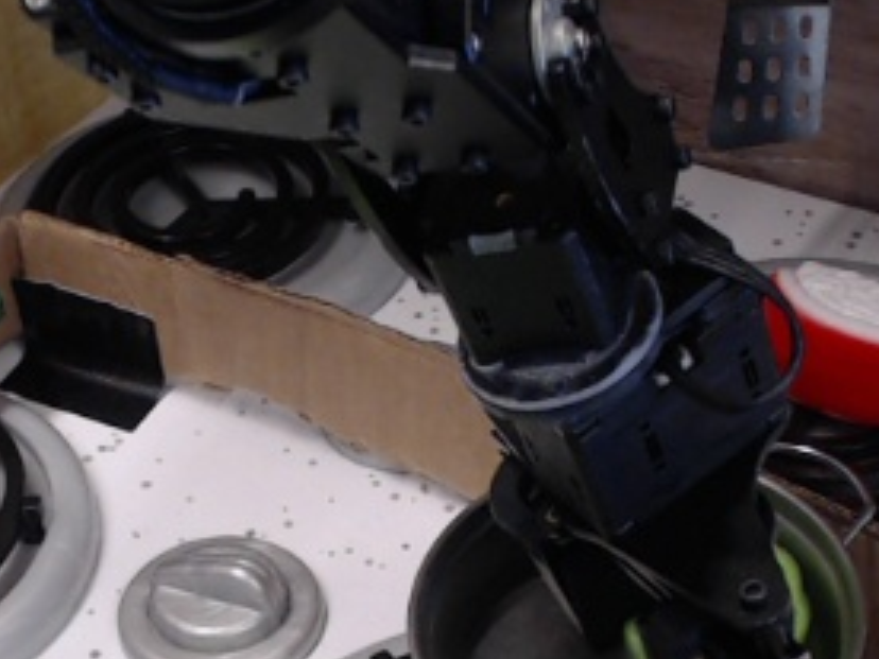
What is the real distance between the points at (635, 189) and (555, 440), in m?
0.054
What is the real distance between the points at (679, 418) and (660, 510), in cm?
2.2
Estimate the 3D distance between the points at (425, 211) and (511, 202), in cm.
1.6
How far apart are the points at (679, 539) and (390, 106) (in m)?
0.124
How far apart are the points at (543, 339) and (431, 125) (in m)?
0.062
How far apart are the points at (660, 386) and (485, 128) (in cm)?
8.3
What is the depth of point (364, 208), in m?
0.333
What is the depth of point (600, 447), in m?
0.365
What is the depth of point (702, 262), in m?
0.360
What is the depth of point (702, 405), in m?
0.373
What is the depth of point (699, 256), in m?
0.361
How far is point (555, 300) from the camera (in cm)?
33.9
